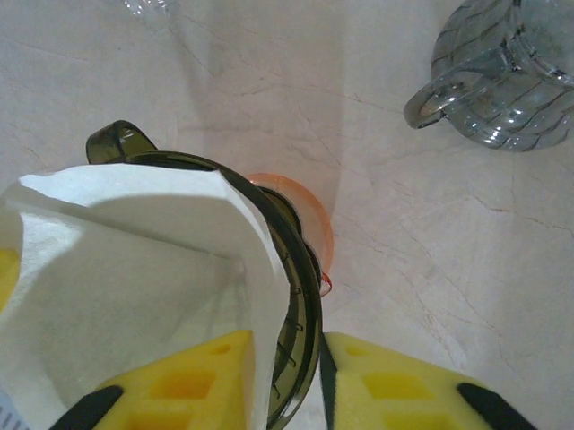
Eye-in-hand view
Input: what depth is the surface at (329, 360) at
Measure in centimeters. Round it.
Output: 7 cm.
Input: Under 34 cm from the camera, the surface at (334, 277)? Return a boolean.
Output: True
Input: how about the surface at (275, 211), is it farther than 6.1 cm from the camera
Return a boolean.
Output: True
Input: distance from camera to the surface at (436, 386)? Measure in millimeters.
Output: 63 mm.
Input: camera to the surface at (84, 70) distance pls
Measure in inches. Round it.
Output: 12 in.
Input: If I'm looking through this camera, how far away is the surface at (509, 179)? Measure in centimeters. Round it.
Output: 24 cm.
